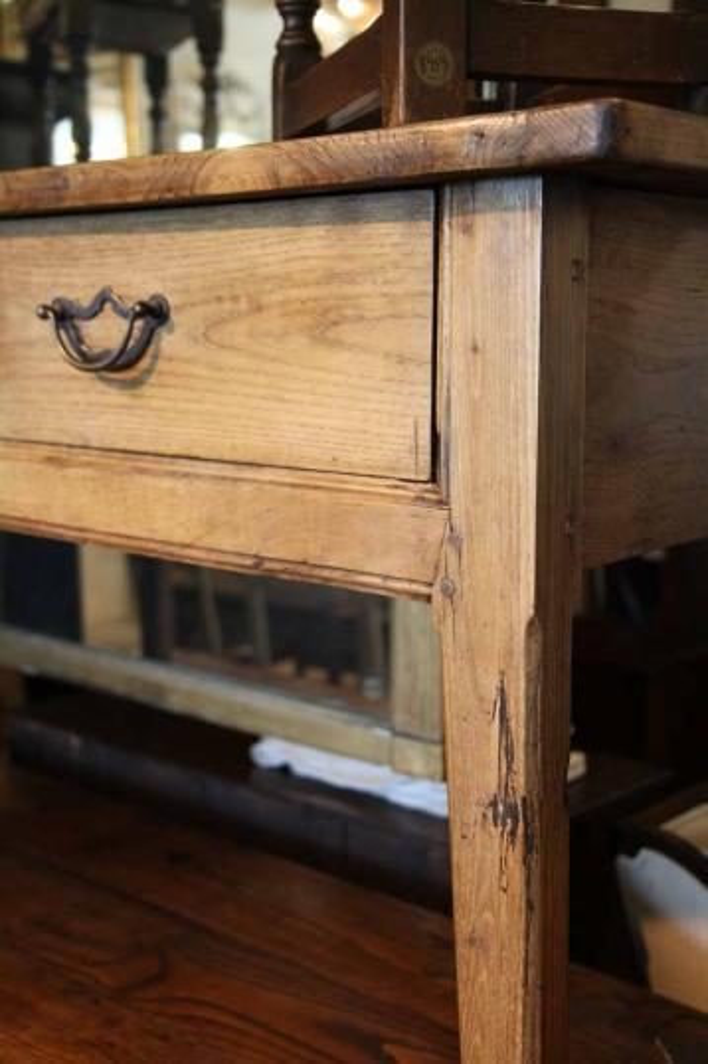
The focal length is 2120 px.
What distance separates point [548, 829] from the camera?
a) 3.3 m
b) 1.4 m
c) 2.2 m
b

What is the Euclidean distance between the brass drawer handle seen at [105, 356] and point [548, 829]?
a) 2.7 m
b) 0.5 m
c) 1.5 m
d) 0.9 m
b

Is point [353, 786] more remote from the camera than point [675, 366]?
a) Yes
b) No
a

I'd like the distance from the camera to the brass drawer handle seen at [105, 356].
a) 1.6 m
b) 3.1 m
a

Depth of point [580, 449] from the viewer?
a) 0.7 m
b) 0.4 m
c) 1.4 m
c

